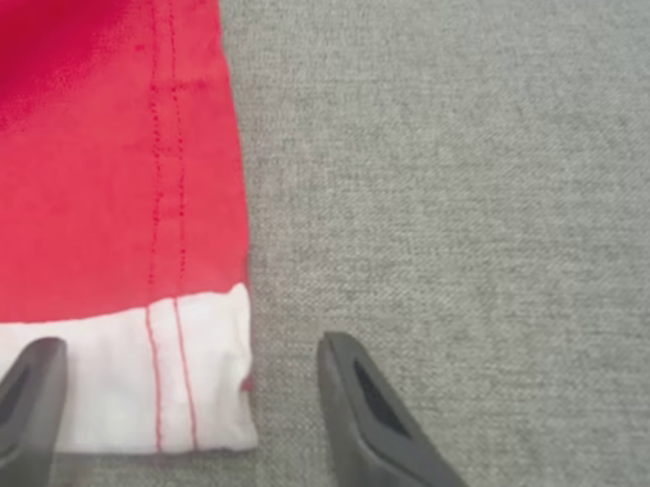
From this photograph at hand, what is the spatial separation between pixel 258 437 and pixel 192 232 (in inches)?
1.84

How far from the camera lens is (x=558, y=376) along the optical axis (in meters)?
0.114

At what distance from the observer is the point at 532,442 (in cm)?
10.5

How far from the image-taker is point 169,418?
100 millimetres

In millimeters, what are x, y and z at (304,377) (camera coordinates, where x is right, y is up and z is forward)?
(-3, -24, 111)

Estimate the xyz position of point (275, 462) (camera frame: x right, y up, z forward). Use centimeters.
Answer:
(-0.8, -3.6, 10.1)

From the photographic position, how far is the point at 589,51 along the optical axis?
0.594ft

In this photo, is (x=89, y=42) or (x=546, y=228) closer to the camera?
(x=546, y=228)

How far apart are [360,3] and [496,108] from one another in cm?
6.1

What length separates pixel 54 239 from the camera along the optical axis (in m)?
0.128

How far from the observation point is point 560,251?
132 mm

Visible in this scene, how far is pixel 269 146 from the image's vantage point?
0.151 m

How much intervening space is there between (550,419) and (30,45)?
146 millimetres

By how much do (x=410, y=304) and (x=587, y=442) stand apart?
37mm

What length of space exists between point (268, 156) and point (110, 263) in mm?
46

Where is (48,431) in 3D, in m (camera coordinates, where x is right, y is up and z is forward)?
(-0.042, -0.028, 0.088)

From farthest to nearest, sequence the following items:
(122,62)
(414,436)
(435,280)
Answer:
(122,62)
(435,280)
(414,436)

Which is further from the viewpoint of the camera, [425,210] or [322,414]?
[425,210]

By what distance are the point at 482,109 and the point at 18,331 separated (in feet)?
0.384

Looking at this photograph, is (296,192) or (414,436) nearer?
(414,436)

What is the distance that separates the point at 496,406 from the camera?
0.359ft

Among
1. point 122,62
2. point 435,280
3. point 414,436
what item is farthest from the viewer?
point 122,62

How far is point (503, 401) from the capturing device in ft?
0.361
